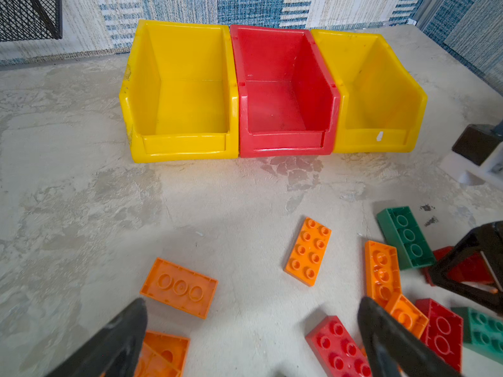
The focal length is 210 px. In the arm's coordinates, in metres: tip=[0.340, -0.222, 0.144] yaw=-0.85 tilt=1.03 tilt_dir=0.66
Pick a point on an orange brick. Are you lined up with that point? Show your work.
Orange brick: pixel (303, 266)
Going straight down, the gripper lands at: (235, 319)
Error right in the picture ≈ 0.068 m
Error up in the picture ≈ 0.043 m
Picture right, in the arm's axes = (cos(yaw), sin(yaw)) = (cos(-0.85), sin(-0.85)) = (0.660, -0.751)
Picture up, in the arm's axes = (-sin(yaw), cos(yaw)) = (0.751, 0.660)
Move = error right × picture right + error up × picture up = 0.068 × (0.660, -0.751) + 0.043 × (0.751, 0.660) = (0.077, -0.023) m
Goal = tip + move = (0.340, -0.222) + (0.077, -0.023) = (0.417, -0.245) m
Length of the move = √(0.077² + (-0.023)²) = 0.080 m
Lined up (within 0.02 m)? 0.080 ≥ 0.02, so no
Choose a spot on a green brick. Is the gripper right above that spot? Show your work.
Green brick: pixel (398, 224)
Going straight down, the gripper lands at: (235, 319)
Error right in the picture ≈ 0.182 m
Error up in the picture ≈ 0.085 m
Picture right, in the arm's axes = (cos(yaw), sin(yaw)) = (cos(-0.85), sin(-0.85)) = (0.660, -0.751)
Picture up, in the arm's axes = (-sin(yaw), cos(yaw)) = (0.751, 0.660)
Move = error right × picture right + error up × picture up = 0.182 × (0.660, -0.751) + 0.085 × (0.751, 0.660) = (0.184, -0.081) m
Goal = tip + move = (0.340, -0.222) + (0.184, -0.081) = (0.524, -0.303) m
Length of the move = √(0.184² + (-0.081)²) = 0.201 m
Lined up (within 0.02 m)? 0.201 ≥ 0.02, so no
